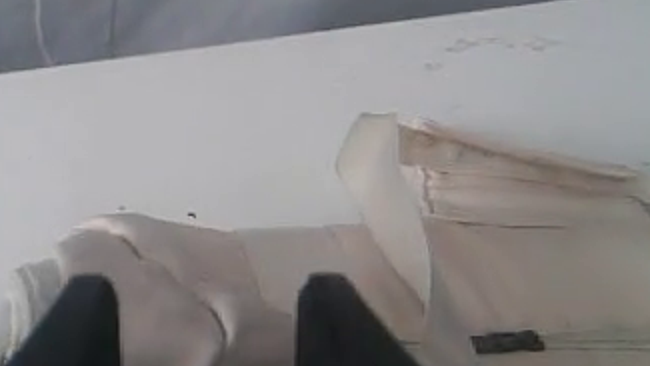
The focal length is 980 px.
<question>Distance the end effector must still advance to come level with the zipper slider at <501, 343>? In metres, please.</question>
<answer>0.243 m</answer>
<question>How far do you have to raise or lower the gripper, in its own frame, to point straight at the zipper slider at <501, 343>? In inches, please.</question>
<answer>Down 6.7 in</answer>
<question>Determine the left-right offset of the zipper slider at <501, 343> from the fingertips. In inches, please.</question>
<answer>Right 4.9 in</answer>
